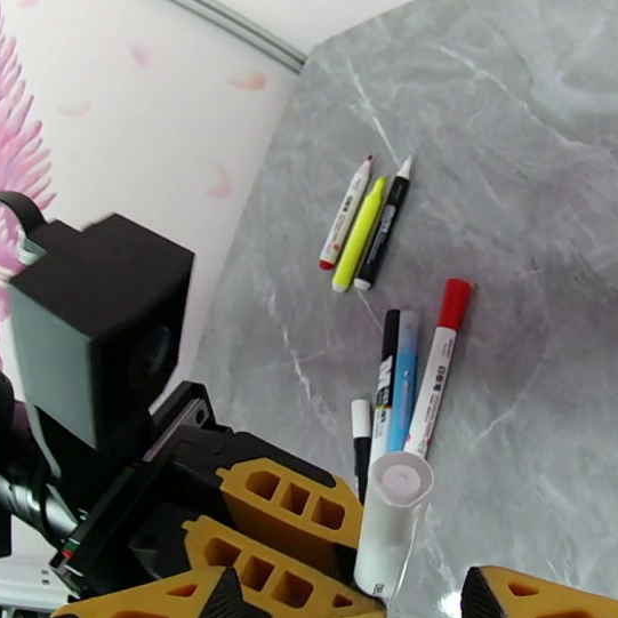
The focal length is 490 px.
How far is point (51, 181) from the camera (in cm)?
55.8
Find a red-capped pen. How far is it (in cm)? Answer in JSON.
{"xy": [436, 367], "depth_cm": 34.7}
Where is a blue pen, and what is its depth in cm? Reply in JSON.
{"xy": [403, 384], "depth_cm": 36.9}
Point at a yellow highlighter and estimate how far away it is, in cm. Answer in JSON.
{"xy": [359, 235], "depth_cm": 45.0}
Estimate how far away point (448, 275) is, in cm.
37.7
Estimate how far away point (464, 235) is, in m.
0.38
